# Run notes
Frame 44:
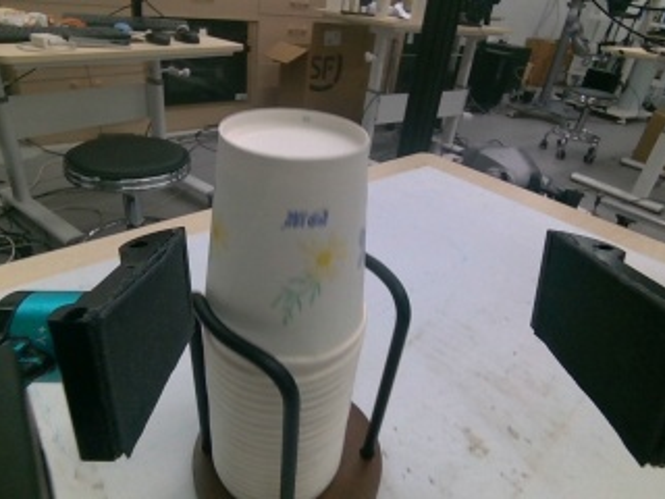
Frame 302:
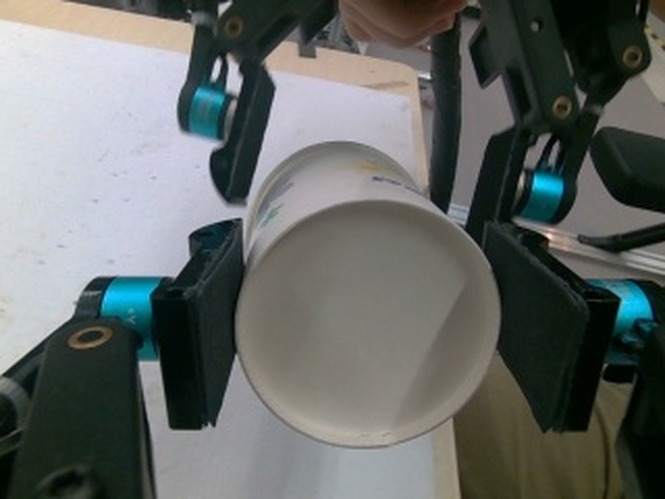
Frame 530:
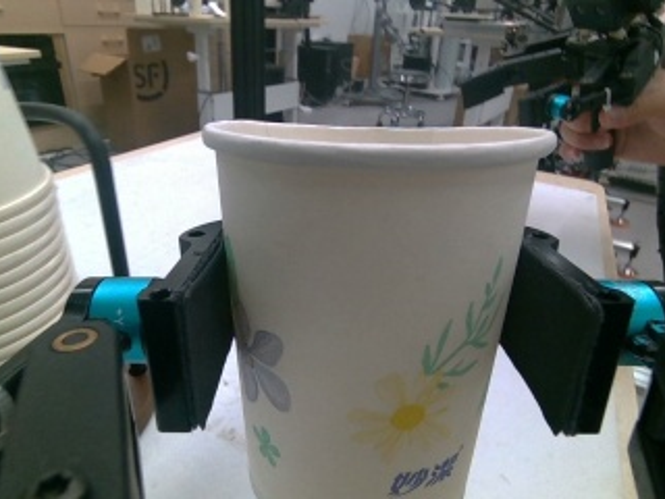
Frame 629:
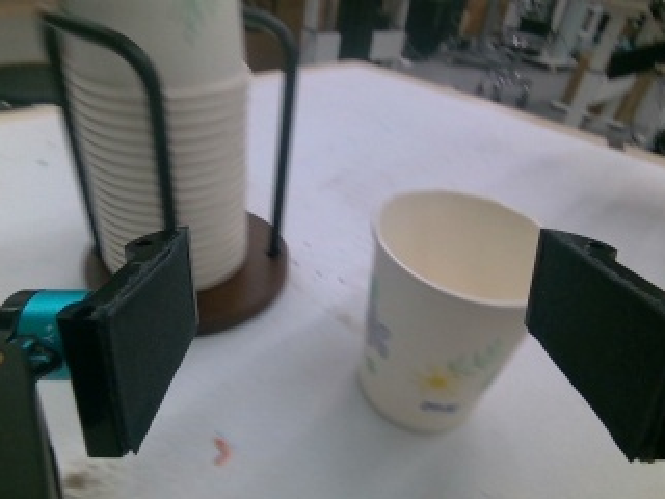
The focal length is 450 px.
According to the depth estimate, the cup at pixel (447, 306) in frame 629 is 0.143 meters from the camera.
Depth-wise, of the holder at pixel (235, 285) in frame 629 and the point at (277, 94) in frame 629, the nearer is the holder at pixel (235, 285) in frame 629.
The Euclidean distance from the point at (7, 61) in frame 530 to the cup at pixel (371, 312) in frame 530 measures 1.687 meters.
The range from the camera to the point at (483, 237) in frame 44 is 0.542 meters.
